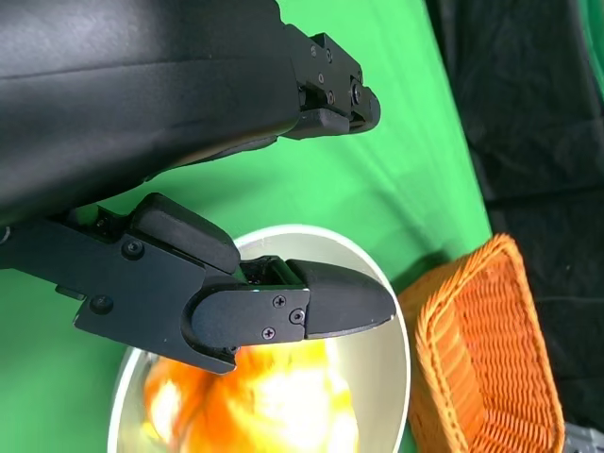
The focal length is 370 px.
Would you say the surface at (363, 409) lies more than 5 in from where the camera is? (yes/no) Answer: Yes
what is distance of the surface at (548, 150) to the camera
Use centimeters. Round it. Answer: 68 cm
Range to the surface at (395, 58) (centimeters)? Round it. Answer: 41 cm
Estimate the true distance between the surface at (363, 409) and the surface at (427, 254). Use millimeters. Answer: 206 mm
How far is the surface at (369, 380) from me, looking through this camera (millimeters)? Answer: 291 mm
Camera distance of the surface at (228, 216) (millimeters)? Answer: 280 mm
